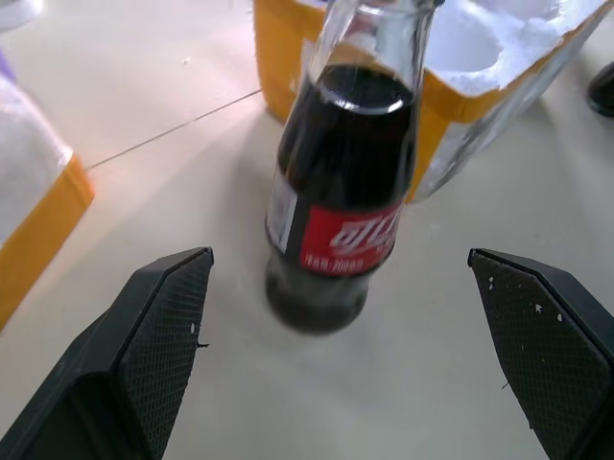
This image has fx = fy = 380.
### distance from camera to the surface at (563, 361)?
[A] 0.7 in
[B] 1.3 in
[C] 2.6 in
[C]

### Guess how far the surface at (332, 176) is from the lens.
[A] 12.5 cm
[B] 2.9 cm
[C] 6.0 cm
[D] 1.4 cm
[A]

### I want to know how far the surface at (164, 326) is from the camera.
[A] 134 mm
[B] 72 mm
[B]

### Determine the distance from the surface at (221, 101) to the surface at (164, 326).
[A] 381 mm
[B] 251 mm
[B]

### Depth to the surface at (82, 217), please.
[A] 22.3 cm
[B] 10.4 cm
[A]

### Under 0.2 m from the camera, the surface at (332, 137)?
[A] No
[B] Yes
[B]

